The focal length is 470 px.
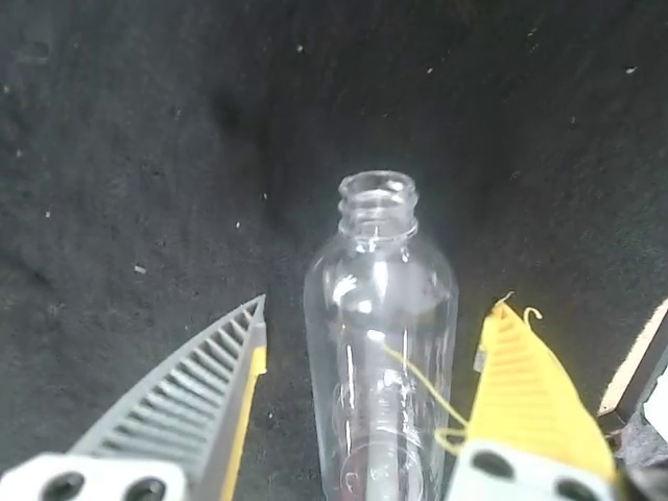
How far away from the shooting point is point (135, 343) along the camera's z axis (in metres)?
0.16

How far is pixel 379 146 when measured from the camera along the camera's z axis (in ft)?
0.45

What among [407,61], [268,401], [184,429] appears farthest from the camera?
[268,401]

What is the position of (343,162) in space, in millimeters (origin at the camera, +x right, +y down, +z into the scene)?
(6, -24, 138)

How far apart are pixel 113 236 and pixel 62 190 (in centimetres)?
1.9

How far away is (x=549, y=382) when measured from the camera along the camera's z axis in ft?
0.32

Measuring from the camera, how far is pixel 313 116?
0.13m

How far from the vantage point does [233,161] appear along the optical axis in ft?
0.45

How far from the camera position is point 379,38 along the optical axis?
125 millimetres

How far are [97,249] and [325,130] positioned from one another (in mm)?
80

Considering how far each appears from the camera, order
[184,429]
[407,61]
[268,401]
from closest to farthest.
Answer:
1. [184,429]
2. [407,61]
3. [268,401]

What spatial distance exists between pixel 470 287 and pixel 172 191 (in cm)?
9.9

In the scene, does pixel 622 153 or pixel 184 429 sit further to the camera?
pixel 622 153

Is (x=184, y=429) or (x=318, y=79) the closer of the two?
(x=184, y=429)

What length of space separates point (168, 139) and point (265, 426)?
0.363ft

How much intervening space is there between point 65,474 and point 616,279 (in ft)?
0.52

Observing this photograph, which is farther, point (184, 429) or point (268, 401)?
point (268, 401)

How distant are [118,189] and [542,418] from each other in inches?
4.88

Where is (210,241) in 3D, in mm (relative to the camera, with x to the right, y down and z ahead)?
(-35, -1, 149)

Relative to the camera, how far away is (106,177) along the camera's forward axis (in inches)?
5.51

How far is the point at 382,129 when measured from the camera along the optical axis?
13.4cm

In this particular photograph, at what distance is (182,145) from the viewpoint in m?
0.14

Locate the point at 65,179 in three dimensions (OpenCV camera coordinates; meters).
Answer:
(-0.075, -0.019, 0.140)
